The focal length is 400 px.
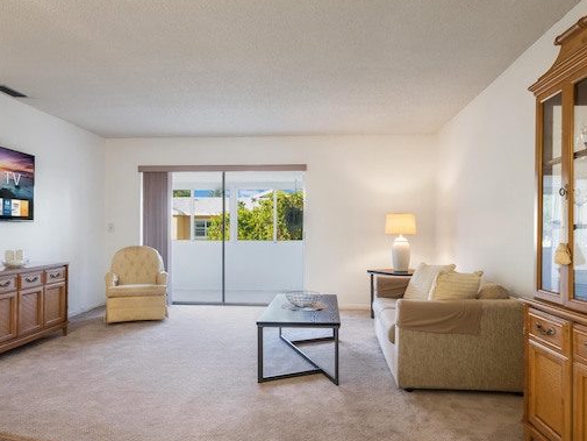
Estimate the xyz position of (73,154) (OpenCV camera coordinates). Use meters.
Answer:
(-2.96, -0.89, 5.40)

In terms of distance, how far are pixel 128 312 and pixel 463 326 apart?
3873 millimetres

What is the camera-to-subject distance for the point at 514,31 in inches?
111

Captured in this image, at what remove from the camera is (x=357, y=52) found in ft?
10.3

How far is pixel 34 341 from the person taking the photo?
4.17 meters

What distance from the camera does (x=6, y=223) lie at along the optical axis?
4193 mm

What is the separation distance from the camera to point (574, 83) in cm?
188

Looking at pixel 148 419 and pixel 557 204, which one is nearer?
pixel 557 204

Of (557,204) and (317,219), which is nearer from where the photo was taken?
(557,204)

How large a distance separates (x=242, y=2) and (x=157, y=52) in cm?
103

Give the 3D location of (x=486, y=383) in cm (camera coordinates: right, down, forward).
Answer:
(137, 115, 282)

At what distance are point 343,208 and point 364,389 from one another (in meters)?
3.35

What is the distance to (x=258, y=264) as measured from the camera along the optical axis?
7.84 m

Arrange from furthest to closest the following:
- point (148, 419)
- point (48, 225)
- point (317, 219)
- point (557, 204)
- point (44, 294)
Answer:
point (317, 219) → point (48, 225) → point (44, 294) → point (148, 419) → point (557, 204)

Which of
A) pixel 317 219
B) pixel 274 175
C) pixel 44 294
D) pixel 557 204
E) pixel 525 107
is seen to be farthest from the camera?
pixel 274 175

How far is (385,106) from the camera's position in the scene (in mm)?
4503

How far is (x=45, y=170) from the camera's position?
4829mm

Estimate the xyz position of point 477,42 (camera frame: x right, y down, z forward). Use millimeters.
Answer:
(1356, -1313, 2985)

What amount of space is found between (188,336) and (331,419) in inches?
93.1

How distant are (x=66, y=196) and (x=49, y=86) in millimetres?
1762

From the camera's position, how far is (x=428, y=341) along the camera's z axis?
2.84 metres

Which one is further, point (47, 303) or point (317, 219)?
point (317, 219)

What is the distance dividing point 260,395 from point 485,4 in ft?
9.60
